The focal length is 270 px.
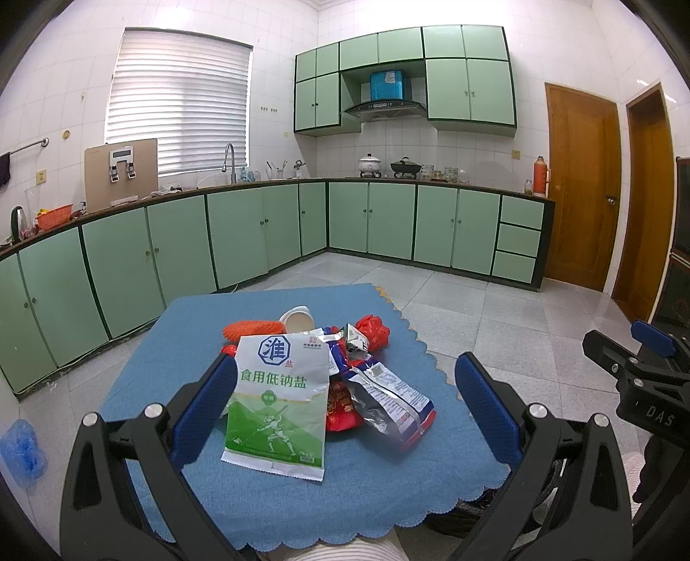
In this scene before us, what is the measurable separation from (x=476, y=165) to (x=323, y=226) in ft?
5.554

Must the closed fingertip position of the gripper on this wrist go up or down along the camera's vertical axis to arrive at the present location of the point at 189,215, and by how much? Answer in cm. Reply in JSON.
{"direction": "up", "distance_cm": 46.3}

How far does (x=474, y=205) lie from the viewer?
1909 mm

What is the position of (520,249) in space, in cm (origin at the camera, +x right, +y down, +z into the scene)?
(140.4, -28.3, 181.7)

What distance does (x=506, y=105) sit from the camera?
152.3 centimetres

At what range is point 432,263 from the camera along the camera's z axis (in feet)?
7.459

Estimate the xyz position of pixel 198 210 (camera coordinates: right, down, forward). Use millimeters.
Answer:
(-950, -467, 1458)

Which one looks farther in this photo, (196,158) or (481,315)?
(196,158)

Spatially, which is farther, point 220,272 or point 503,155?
point 503,155

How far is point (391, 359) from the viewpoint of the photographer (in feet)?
1.326

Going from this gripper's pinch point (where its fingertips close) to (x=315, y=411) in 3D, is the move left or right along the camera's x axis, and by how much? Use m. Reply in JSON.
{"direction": "left", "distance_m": 0.035}

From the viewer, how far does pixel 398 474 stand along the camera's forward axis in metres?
0.223

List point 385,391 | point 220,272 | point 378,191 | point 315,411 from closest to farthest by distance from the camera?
point 315,411 → point 385,391 → point 220,272 → point 378,191

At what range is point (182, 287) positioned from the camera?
147.5 cm

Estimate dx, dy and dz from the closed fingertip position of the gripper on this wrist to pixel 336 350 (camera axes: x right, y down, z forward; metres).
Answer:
(-0.013, 0.045, 0.183)

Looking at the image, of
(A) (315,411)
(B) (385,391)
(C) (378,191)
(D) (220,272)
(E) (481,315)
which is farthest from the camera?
(C) (378,191)

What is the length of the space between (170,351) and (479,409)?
19.85 inches

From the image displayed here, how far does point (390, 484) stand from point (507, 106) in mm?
2476

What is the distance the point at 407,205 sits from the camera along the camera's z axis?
7.267 ft

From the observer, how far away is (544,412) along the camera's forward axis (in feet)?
0.203

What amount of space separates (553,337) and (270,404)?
1677 millimetres

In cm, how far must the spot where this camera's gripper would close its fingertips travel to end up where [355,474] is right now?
18.9

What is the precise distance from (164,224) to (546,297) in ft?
9.227

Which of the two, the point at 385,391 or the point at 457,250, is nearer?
the point at 385,391

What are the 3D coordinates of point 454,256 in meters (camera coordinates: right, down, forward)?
(0.918, -0.237, 2.147)

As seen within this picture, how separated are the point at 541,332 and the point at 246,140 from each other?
2.890m

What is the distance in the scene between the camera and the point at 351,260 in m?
2.577
